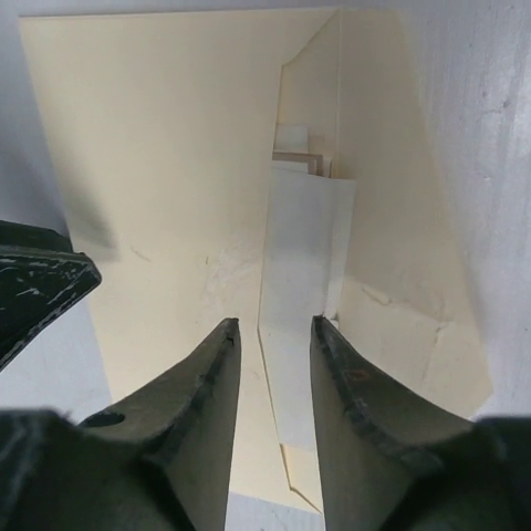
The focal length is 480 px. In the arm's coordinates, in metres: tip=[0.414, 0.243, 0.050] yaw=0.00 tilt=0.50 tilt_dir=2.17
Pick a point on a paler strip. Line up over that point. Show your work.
Paler strip: pixel (309, 238)
Going straight down, the gripper lands at: (300, 281)
Error right in the picture ≈ 0.004 m
Error up in the picture ≈ 0.017 m
Picture right, in the arm's axes = (cos(yaw), sin(yaw)) = (cos(0.00), sin(0.00)) = (1.000, 0.000)
Picture up, in the arm's axes = (-sin(yaw), cos(yaw)) = (0.000, 1.000)
Move = error right · picture right + error up · picture up = 0.004 · (1.000, 0.000) + 0.017 · (0.000, 1.000) = (0.004, 0.017) m
Target = tip + move = (0.414, 0.243) + (0.004, 0.017) = (0.418, 0.260) m
Distance to move = √(0.004² + 0.017²) = 0.017 m
Already lined up (within 0.02 m)? 0.017 < 0.02, so yes
